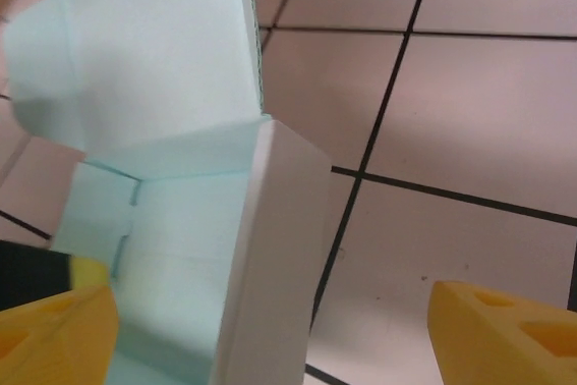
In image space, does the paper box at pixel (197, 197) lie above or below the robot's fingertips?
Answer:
Above
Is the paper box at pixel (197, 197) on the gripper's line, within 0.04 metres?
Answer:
No
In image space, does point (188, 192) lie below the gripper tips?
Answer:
No
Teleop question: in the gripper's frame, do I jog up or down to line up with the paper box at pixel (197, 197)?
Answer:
Down
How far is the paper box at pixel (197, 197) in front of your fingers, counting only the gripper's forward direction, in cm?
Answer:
11.5 centimetres
